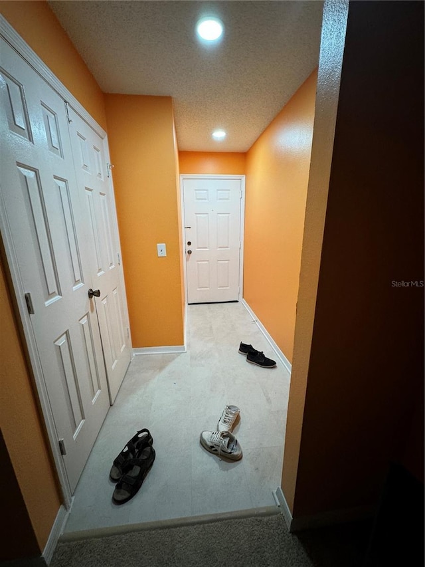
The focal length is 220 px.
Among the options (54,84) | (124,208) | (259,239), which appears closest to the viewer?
(54,84)

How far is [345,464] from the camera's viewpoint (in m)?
0.92

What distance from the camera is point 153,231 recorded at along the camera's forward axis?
2.03 meters

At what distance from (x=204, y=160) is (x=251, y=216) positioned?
112cm

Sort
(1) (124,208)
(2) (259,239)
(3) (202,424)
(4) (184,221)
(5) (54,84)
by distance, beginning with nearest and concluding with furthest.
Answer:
(5) (54,84) < (3) (202,424) < (1) (124,208) < (2) (259,239) < (4) (184,221)

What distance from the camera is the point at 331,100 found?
0.60 meters

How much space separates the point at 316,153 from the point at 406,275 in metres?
0.48

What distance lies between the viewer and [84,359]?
1.27m

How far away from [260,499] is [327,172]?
1469 mm

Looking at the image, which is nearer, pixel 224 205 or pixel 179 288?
pixel 179 288

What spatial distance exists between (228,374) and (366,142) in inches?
74.9

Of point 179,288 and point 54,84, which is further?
point 179,288

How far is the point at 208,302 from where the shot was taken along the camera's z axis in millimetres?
3830

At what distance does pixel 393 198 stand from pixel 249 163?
116 inches

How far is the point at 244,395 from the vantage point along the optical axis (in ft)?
5.80

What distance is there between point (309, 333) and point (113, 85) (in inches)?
85.3

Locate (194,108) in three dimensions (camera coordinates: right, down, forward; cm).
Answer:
(-16, -160, 198)

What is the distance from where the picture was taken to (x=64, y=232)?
1.11 meters

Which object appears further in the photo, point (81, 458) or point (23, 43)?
point (81, 458)

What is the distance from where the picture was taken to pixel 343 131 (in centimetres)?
58

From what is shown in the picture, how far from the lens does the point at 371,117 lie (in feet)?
1.90

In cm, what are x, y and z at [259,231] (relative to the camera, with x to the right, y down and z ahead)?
(61, -67, 282)

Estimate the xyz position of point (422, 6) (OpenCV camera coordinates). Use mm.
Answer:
(512, -675, 529)
